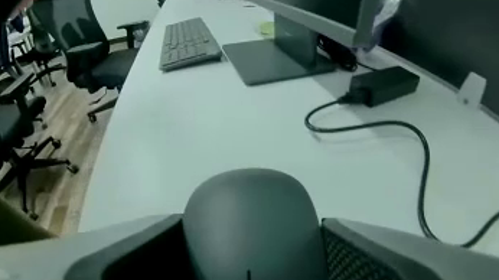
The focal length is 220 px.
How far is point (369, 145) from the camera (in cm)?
24.3
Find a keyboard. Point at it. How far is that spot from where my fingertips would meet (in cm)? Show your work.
Where the fingertips would meet: at (239, 215), depth ≈ 10.7 cm
Keyboard: at (189, 44), depth ≈ 50.9 cm
Ahead = object depth − fingertip depth = 50.9 − 10.7 = 40.2 cm
Right of the fingertips ≈ -14.7 cm
Down from the fingertips ≈ -22.1 cm
Distance = √(ahead² + right² + down²) = √(40.2² + (-14.7)² + (-22.1)²) = 48.2 cm
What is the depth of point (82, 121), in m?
1.57
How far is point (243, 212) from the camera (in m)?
0.08
